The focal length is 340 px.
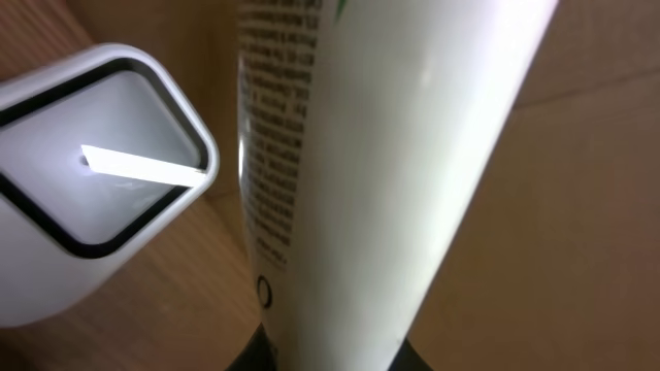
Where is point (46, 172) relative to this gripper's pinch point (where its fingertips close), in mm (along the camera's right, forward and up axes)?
(-119, 46, 40)

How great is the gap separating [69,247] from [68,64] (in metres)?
0.082

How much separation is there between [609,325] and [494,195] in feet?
0.539

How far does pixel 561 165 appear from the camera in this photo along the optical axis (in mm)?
219

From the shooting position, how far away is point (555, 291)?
0.276 m

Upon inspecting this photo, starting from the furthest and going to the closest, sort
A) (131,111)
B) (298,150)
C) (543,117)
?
(543,117) → (131,111) → (298,150)

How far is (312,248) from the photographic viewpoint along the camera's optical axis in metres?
0.057

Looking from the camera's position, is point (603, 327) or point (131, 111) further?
point (603, 327)

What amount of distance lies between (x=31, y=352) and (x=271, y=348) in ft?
0.635

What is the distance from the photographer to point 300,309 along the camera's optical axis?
61 mm

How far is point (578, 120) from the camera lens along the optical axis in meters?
0.202

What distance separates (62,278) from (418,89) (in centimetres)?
16.9

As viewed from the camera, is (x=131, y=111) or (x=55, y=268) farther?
(x=131, y=111)

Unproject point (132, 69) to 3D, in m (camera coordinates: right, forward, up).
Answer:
(-0.099, 0.169, 0.058)

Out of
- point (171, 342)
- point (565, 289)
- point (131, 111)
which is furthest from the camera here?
point (565, 289)

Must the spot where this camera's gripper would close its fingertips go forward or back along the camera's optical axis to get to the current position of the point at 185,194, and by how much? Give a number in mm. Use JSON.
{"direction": "forward", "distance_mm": 92}

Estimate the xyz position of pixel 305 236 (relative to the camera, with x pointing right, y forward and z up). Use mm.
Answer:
(-4, 57, -9)

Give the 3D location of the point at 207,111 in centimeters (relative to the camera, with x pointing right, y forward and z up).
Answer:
(-9.6, 26.8, 5.8)

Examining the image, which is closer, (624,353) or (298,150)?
(298,150)

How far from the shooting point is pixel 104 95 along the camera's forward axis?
0.159 meters

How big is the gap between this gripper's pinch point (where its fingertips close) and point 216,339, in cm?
22.3

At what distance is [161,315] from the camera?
24.0 cm

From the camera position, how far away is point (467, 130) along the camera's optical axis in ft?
0.171

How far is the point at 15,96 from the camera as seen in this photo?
0.441ft

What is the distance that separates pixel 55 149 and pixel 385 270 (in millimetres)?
157

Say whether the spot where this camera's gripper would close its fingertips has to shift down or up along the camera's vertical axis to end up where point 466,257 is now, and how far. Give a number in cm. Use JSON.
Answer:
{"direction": "down", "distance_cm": 2.7}

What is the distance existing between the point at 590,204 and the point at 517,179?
5.1cm
